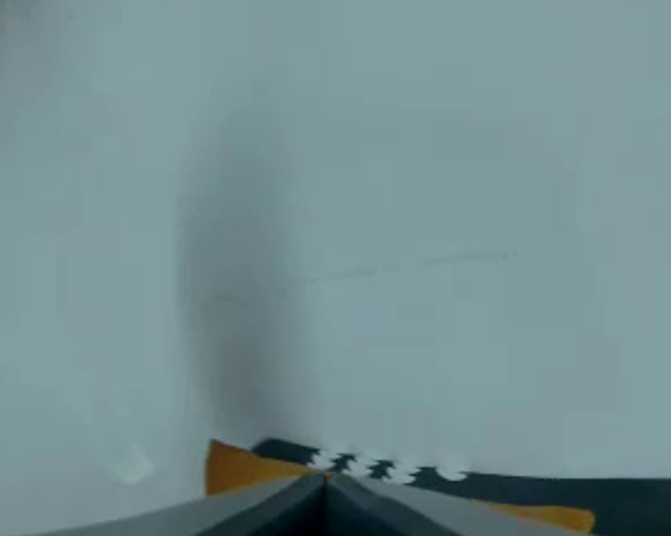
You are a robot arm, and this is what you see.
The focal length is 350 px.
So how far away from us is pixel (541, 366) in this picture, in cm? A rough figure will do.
35 centimeters
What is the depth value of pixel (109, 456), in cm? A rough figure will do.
104 centimeters
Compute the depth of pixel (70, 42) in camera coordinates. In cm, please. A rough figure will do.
71 centimeters
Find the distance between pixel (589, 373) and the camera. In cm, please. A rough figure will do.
32 centimeters
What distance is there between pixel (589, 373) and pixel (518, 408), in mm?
94 millimeters
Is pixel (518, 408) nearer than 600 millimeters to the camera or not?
Yes
